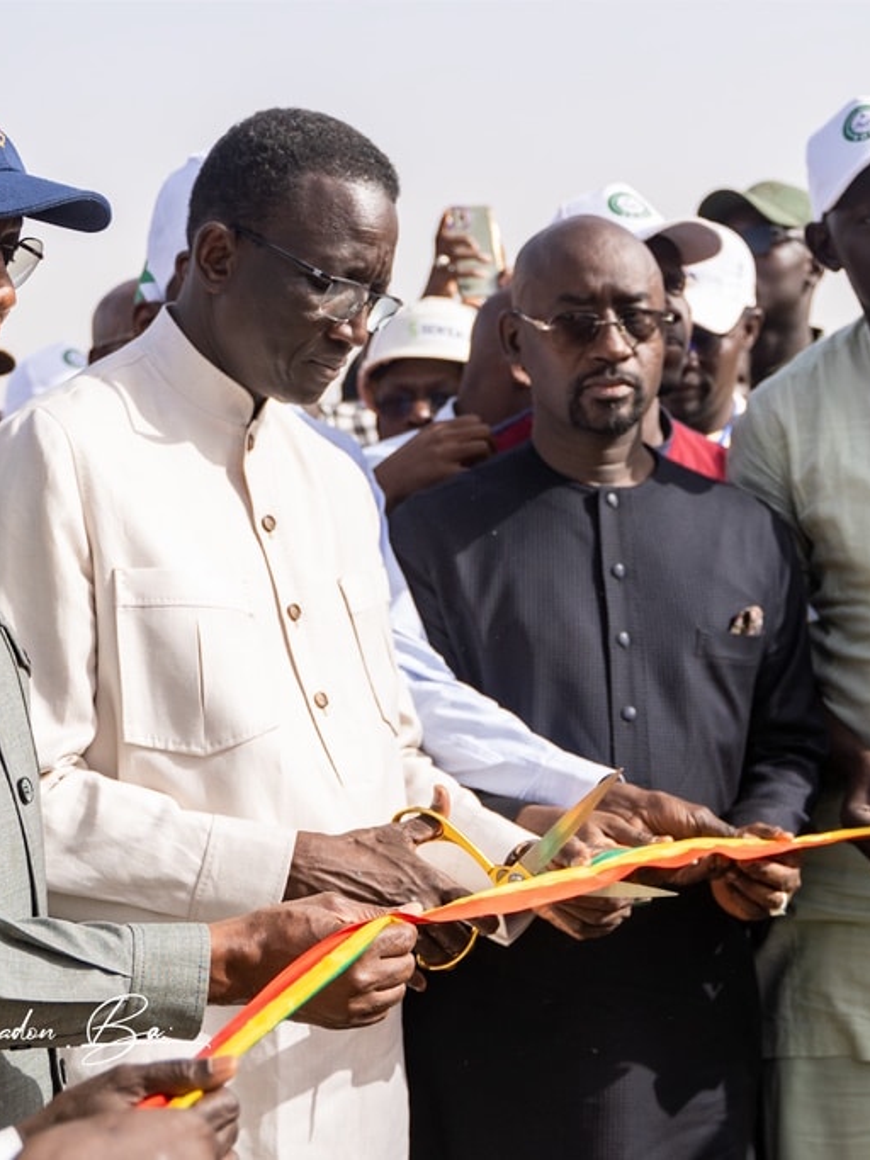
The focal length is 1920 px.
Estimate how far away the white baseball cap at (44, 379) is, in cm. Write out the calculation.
Opposite edges: (1, 409), (87, 355)
Physical size ≈ 39.5 cm
Size in pixels = √((87 − 1)² + (409 − 355)²) = 102 px
Distance = focal length × physical size / size in pixels = 1920 × 39.5 / 102 = 743.5 cm
